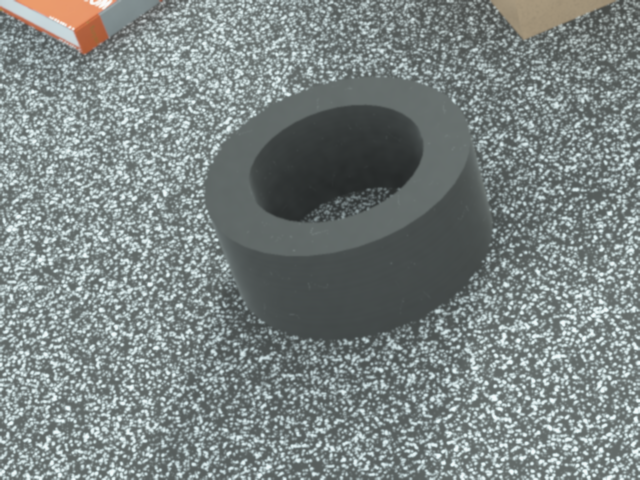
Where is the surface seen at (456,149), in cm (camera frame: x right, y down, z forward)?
(5.6, -3.7, 72.4)

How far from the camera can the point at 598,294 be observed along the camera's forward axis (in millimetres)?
709

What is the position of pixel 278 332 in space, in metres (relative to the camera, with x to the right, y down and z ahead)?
(-0.017, 0.039, 0.741)

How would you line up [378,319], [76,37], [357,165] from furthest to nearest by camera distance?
1. [76,37]
2. [357,165]
3. [378,319]

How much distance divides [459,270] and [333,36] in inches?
8.34

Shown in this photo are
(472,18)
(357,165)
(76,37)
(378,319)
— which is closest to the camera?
(378,319)

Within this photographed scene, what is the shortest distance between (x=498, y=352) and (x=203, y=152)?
8.52 inches

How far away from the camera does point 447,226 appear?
2.335 ft

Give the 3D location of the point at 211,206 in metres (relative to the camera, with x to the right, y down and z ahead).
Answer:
(-0.045, -0.014, 0.738)

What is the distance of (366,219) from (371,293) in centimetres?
3.0

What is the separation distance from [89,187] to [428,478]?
272 millimetres

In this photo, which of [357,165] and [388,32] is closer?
[357,165]

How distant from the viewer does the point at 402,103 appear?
757 millimetres

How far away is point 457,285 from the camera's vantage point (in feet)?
2.394

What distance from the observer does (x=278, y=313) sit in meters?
0.733

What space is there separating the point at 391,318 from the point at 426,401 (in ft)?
0.151

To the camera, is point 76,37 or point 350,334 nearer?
point 350,334

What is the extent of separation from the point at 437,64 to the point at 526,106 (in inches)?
2.44

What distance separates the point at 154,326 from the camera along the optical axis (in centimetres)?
76.5

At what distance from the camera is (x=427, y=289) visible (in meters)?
0.719

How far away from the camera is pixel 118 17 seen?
0.951 meters

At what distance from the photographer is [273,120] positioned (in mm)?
772

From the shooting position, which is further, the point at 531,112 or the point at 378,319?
the point at 531,112
